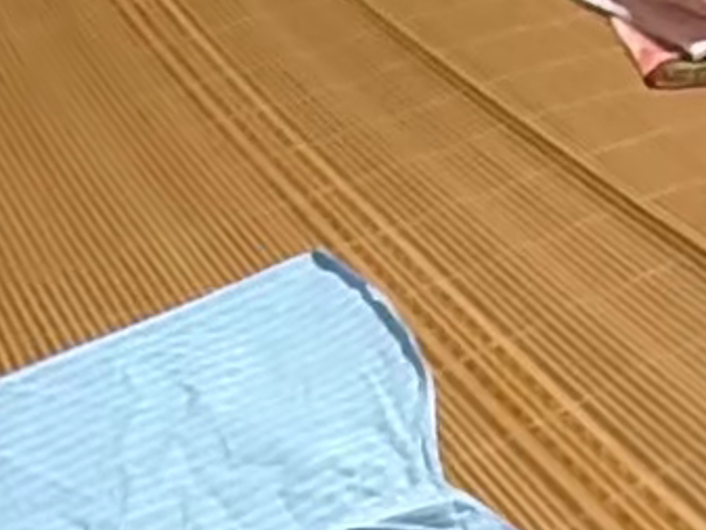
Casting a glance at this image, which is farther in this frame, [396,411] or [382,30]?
[382,30]

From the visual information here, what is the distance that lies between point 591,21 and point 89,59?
0.395 m

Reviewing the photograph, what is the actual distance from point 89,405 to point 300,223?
0.674 feet

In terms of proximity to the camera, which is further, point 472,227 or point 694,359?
point 472,227

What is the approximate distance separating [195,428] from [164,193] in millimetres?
251

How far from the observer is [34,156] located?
955mm

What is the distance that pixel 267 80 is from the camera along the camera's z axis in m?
1.021

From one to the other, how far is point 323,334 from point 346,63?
343 mm

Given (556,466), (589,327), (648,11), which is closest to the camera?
(556,466)

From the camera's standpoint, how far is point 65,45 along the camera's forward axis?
108.3 centimetres

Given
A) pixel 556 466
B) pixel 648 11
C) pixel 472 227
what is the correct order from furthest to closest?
pixel 648 11 > pixel 472 227 > pixel 556 466

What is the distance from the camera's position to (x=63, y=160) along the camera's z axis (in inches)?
37.38

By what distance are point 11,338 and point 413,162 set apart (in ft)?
0.905

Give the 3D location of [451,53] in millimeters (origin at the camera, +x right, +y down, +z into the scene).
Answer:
(77, -165, 1020)

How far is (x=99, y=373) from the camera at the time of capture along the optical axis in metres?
0.730

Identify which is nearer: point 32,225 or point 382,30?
point 32,225

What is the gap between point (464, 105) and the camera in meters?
0.950

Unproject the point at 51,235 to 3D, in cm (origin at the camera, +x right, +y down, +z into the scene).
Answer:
(-18.7, -2.0, 87.7)

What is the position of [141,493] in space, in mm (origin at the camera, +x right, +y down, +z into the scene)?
(-97, 107, 657)

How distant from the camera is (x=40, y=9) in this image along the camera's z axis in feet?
3.692

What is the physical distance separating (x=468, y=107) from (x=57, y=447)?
0.400m

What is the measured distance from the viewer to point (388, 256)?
81.3 cm

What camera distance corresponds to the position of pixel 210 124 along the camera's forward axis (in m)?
0.973
